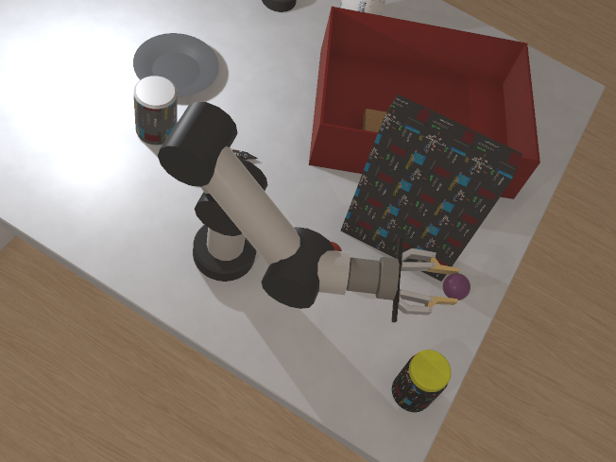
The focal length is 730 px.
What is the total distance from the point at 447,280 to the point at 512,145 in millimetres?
498

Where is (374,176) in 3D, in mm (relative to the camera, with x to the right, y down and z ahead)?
(104, -86, 1142)

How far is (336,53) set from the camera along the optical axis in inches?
59.77

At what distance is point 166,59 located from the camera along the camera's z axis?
143.6 cm

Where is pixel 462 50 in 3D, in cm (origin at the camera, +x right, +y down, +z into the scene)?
(31.4, -36.7, 148.1)

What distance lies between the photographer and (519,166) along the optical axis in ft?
4.311

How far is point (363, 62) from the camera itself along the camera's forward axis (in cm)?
151.8

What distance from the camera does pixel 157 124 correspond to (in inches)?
50.26

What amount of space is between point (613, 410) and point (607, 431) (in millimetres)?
75

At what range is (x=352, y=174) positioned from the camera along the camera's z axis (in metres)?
1.370

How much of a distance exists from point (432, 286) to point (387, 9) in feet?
2.240

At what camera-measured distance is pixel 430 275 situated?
4.201 ft

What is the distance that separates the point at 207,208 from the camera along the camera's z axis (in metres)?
1.054

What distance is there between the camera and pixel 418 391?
3.529ft

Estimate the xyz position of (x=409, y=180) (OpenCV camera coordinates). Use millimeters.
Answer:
(155, -76, 1113)

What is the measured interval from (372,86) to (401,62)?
9.3 cm
